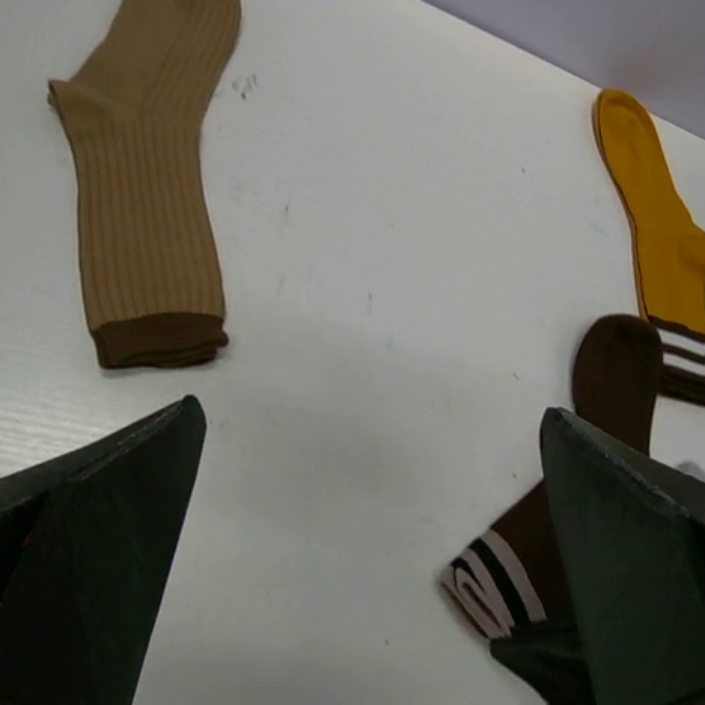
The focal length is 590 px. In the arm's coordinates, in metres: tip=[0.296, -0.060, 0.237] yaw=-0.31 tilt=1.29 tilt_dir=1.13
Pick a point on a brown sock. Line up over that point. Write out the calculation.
Brown sock: pixel (130, 109)
Where the gripper would land: (226, 509)
Gap right in the image ~ -0.096 m
Gap up in the image ~ 0.250 m
Image right, in the arm's axes = (cos(yaw), sin(yaw)) = (cos(-0.31), sin(-0.31)) = (0.952, -0.305)
Image up, in the arm's axes = (-sin(yaw), cos(yaw)) = (0.305, 0.952)
Move = gap right * image right + gap up * image up = -0.096 * (0.952, -0.305) + 0.250 * (0.305, 0.952) = (-0.015, 0.267) m
Target = tip + move = (0.296, -0.060) + (-0.015, 0.267) = (0.281, 0.207) m
Length of the move = sqrt((-0.015)**2 + 0.267**2) = 0.267 m
Lined up to begin with (within 0.02 m)? 0.267 >= 0.02, so no
